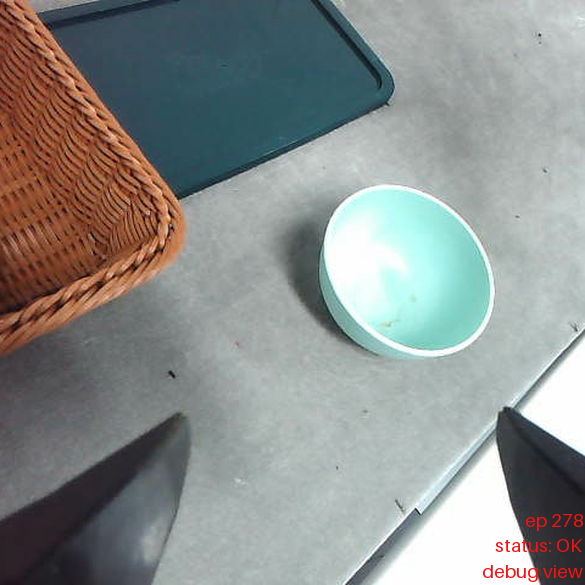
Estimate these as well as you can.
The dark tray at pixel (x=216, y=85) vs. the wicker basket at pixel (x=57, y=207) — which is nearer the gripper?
The jaws are nearer to one of the dark tray at pixel (x=216, y=85) and the wicker basket at pixel (x=57, y=207), namely the wicker basket.

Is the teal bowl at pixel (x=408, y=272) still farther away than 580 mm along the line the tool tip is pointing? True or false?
false

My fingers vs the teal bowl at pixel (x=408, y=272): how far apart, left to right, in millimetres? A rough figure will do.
For the fingers to line up with the teal bowl at pixel (x=408, y=272), the hand should shift 46 mm right.

